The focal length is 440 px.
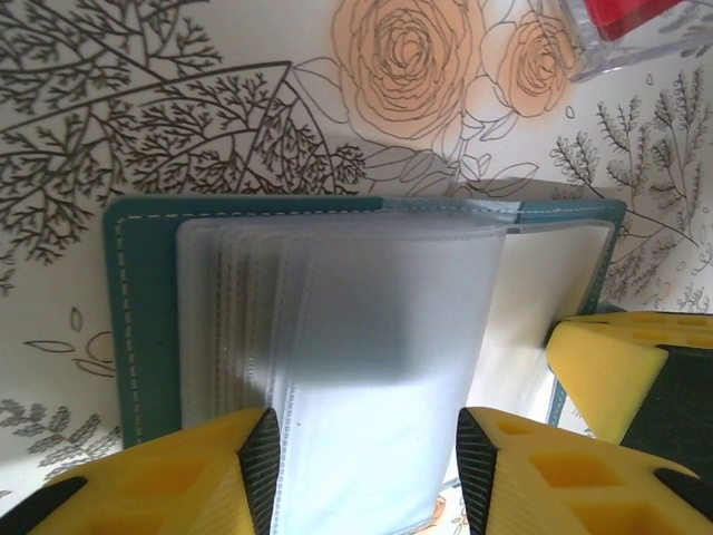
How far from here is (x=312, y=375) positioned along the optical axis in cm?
9.6

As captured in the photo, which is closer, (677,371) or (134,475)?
(134,475)

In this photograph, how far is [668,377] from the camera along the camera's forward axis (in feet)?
0.377

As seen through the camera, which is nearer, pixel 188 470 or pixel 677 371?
pixel 188 470

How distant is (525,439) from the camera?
7.3 centimetres

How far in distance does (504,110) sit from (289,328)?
8.0 cm

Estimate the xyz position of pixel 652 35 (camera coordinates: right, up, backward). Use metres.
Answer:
(0.090, 0.072, -0.133)

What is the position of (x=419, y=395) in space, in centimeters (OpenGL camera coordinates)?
(1.5, -3.3, -11.2)

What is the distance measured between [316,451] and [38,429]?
0.059 m

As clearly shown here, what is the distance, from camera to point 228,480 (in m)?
0.063

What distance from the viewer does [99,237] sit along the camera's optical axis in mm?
80

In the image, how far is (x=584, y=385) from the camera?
137mm

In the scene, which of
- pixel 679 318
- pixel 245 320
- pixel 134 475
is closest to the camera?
pixel 134 475

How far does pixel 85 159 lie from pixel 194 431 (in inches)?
2.03

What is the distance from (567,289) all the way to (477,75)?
8.5 cm

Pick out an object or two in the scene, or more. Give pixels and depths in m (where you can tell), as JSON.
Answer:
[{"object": "holder", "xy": [139, 323], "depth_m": 0.087}, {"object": "clear sleeves", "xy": [379, 334]}]

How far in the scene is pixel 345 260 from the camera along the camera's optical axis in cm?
8.7

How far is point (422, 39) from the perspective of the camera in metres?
0.097
